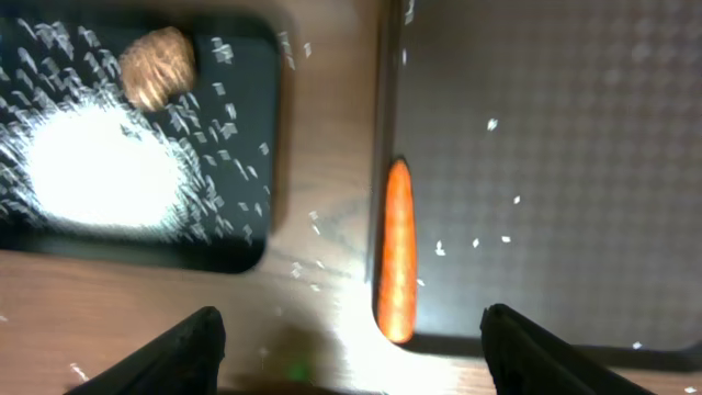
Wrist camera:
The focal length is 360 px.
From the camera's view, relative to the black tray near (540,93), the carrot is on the left.
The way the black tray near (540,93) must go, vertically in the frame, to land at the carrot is down.
